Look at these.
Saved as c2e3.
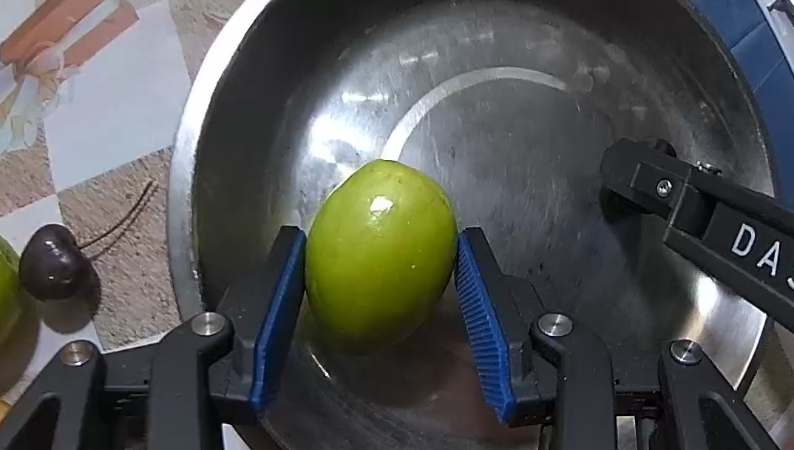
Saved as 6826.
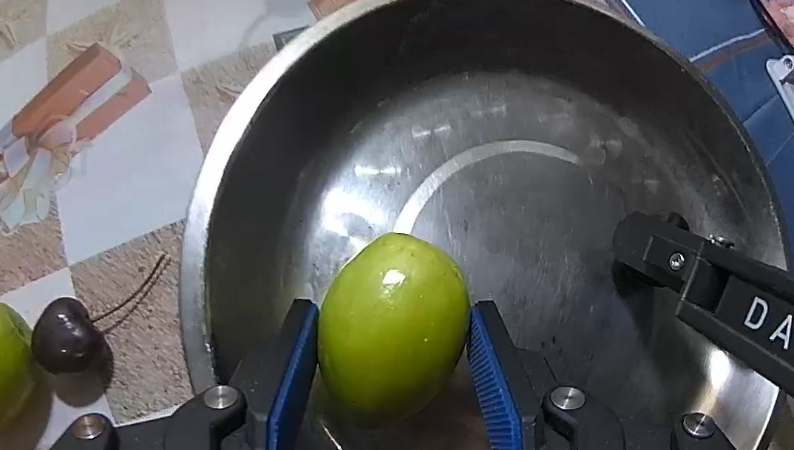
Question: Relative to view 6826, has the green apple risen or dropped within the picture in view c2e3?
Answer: risen

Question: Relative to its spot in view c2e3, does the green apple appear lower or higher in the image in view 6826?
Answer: lower

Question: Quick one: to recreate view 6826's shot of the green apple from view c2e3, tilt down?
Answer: no

